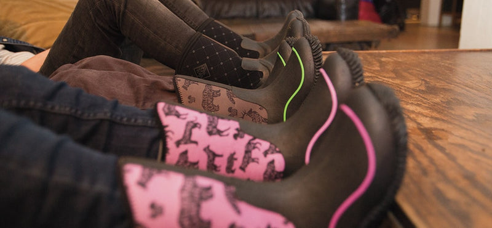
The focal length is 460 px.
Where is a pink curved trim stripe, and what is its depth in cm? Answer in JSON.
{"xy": [328, 120], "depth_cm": 67.3}
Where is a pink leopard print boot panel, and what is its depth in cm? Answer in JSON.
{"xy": [217, 145], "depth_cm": 68.8}
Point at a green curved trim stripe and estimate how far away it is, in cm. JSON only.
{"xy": [298, 87], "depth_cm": 81.6}
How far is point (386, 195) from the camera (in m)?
0.55
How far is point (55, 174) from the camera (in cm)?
53.0
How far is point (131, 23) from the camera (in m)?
1.03
